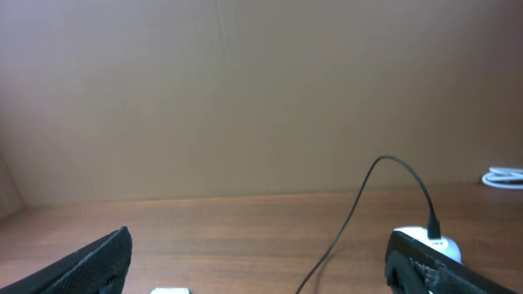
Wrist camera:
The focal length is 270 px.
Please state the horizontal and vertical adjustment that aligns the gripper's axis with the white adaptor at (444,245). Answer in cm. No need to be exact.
Right by 23 centimeters / down by 18 centimeters.

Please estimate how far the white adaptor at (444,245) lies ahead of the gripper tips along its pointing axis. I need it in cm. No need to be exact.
18 centimeters.

